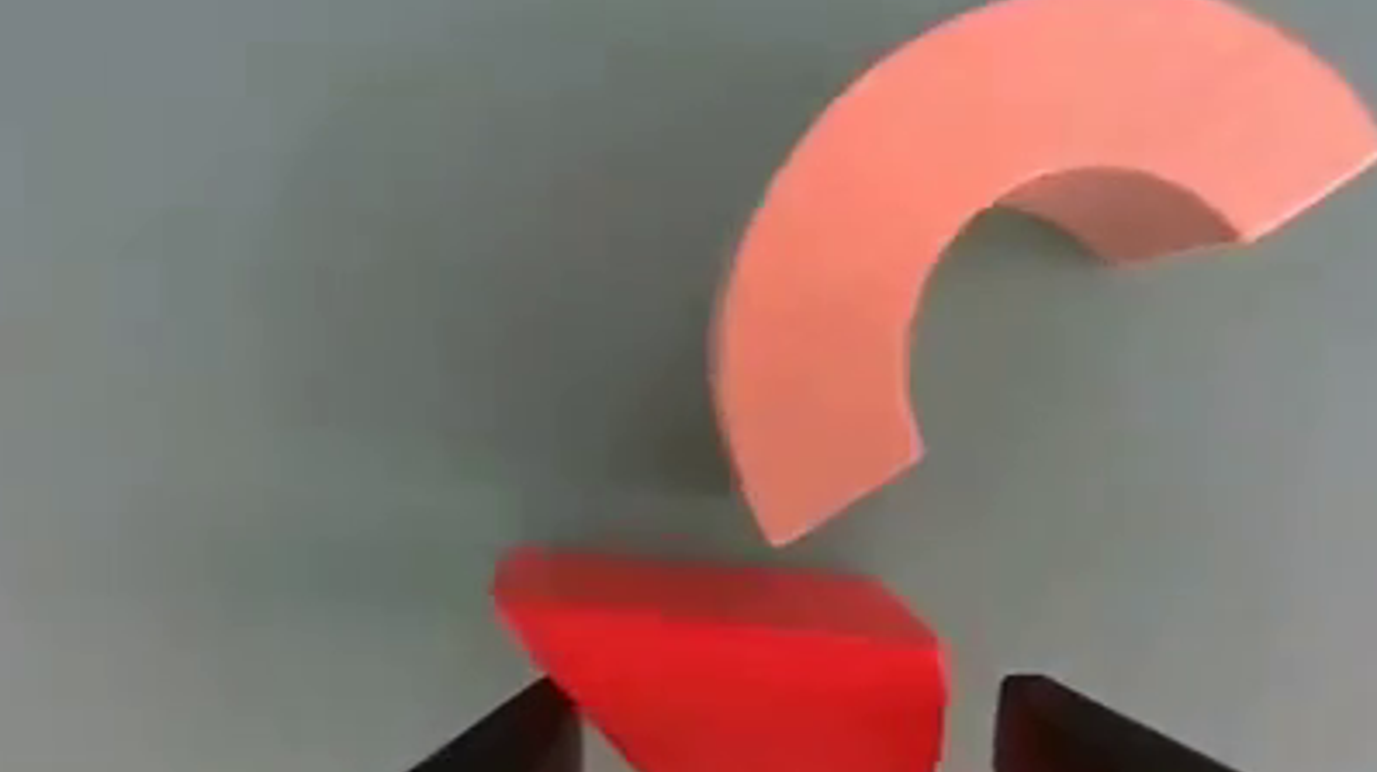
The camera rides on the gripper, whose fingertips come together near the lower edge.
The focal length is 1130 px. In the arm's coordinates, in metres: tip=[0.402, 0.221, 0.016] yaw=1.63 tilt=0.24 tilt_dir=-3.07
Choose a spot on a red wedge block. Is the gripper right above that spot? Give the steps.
Red wedge block: at (769, 739)
Spot straight below the gripper: (814, 735)
Offset right in the image ≈ -0.005 m
Offset up in the image ≈ 0.003 m
Image right, in the arm's axes = (cos(yaw), sin(yaw)) = (cos(1.63), sin(1.63)) = (-0.059, 0.998)
Image up, in the arm's axes = (-sin(yaw), cos(yaw)) = (-0.998, -0.059)
Move = offset right * image right + offset up * image up = -0.005 * (-0.059, 0.998) + 0.003 * (-0.998, -0.059) = (-0.003, -0.005) m
New position = tip + move = (0.402, 0.221) + (-0.003, -0.005) = (0.399, 0.216) m
Length of the move = sqrt((-0.003)^2 + (-0.005)^2) = 0.006 m
Lined up (within 0.02 m)? 0.006 < 0.02, so yes
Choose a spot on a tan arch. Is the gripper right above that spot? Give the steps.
Tan arch: at (883, 192)
Spot straight below the gripper: (814, 735)
Offset right in the image ≈ 0.003 m
Offset up in the image ≈ 0.048 m
Image right, in the arm's axes = (cos(yaw), sin(yaw)) = (cos(1.63), sin(1.63)) = (-0.059, 0.998)
Image up, in the arm's axes = (-sin(yaw), cos(yaw)) = (-0.998, -0.059)
Move = offset right * image right + offset up * image up = 0.003 * (-0.059, 0.998) + 0.048 * (-0.998, -0.059) = (-0.048, 0.000) m
New position = tip + move = (0.402, 0.221) + (-0.048, 0.000) = (0.354, 0.221) m
Length of the move = sqrt((-0.048)^2 + 0.000^2) = 0.048 m
Lined up (within 0.02 m)? 0.048 >= 0.02, so no
